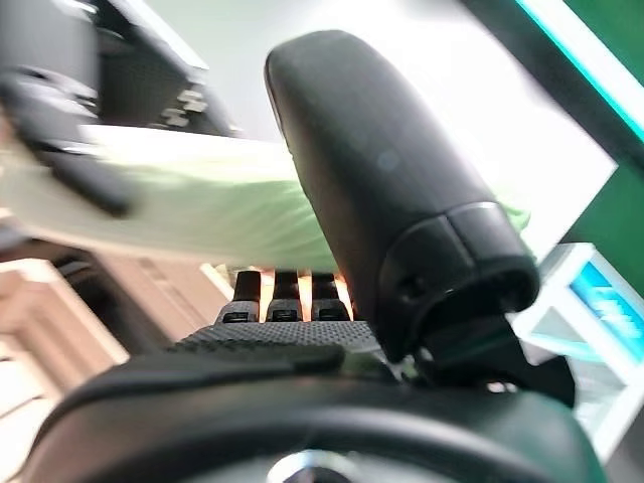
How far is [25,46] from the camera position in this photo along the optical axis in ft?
0.462

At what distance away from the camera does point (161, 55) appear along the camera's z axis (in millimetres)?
204

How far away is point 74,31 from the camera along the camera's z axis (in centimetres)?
16.1

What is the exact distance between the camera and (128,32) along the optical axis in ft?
0.634

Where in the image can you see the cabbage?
(191, 201)

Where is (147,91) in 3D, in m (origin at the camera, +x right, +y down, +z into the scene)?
(-0.118, -0.099, 0.211)

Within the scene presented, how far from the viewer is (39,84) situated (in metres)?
0.142

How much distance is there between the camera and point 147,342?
17.96 inches

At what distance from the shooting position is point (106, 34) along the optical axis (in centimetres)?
19.1

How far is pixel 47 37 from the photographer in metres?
0.149

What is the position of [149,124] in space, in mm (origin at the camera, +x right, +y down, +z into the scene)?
(-122, -79, 220)
